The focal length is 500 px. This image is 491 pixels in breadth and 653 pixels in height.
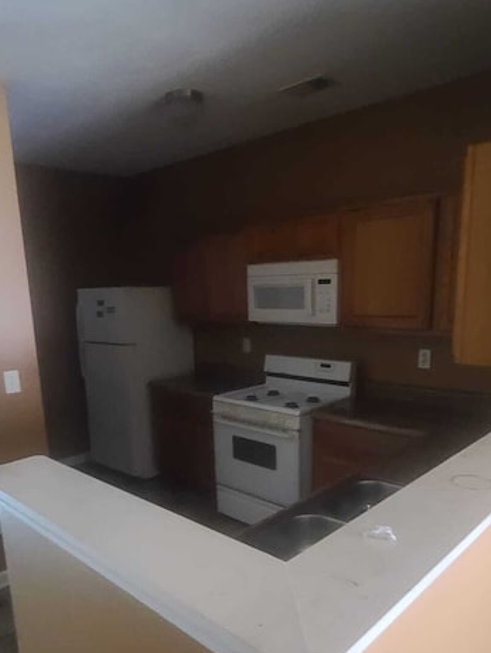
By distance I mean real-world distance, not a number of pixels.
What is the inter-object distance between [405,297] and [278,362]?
1.16 m

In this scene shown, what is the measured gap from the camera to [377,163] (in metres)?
3.20

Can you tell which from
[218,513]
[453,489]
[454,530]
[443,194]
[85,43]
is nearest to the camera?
[454,530]

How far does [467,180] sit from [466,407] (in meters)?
1.53

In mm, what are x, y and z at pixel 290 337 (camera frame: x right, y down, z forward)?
(326, 112, 3668)

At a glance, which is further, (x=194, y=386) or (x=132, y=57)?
(x=194, y=386)

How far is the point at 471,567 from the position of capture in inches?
35.6

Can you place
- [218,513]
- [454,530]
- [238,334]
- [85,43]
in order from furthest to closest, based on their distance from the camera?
[238,334] > [218,513] > [85,43] > [454,530]

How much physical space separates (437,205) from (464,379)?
0.96 meters

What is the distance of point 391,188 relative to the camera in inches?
124

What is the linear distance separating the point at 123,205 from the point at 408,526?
4.40 meters

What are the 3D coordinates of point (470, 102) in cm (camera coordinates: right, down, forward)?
(117, -113, 285)

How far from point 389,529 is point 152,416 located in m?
3.39

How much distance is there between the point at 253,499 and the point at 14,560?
7.32 ft

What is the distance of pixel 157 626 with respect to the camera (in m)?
0.70

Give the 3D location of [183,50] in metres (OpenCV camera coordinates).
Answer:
(-0.27, -1.15, 2.35)

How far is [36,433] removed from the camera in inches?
104

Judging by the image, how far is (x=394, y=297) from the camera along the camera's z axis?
2826mm

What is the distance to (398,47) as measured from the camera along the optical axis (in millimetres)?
2436

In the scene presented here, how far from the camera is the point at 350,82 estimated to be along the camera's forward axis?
2.81 m

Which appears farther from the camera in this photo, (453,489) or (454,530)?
(453,489)

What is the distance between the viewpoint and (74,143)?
3642 millimetres

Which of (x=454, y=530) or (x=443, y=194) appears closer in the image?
(x=454, y=530)
